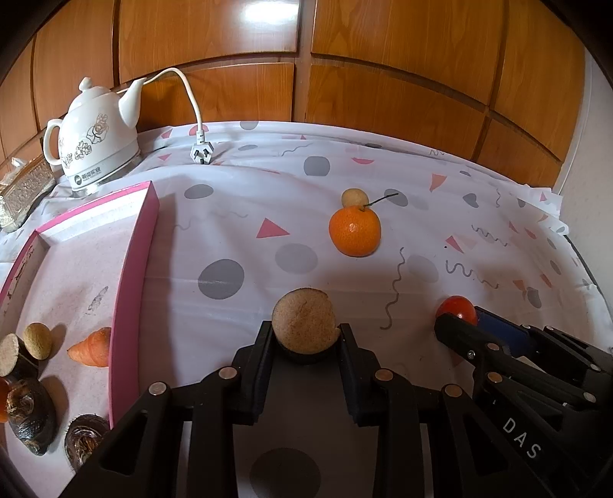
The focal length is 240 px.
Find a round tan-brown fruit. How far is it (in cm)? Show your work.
Location: (305, 320)
Endpoints: (274, 331), (334, 312)
Span in pixels = √((334 − 274)² + (331 − 312)²) = 63 px
Physical span ≈ 2.9 cm
Depth = focal length × physical span / span in pixels = 240 × 2.9 / 63 = 11.0 cm
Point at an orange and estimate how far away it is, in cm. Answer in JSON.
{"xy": [354, 231], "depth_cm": 15.8}
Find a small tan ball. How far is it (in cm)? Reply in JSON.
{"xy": [354, 197], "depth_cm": 20.9}
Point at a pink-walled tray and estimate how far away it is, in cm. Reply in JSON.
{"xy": [134, 268], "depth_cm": 11.6}
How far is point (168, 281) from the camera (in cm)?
13.7
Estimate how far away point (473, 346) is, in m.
0.092
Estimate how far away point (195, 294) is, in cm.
13.3
